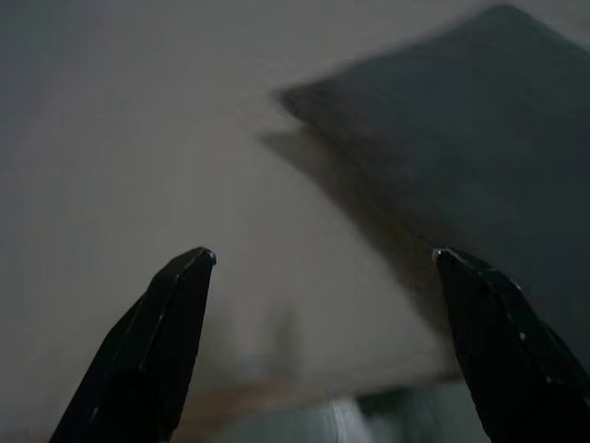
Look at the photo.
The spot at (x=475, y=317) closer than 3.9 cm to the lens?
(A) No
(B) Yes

A

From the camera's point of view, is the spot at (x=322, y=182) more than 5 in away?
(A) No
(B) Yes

B

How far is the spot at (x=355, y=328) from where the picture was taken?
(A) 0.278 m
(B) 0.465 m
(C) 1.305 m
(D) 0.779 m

A

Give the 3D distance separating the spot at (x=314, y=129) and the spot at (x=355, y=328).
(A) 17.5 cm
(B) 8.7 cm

A

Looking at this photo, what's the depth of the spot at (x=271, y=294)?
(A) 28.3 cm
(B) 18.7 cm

A

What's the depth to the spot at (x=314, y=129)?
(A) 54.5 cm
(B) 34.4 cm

B

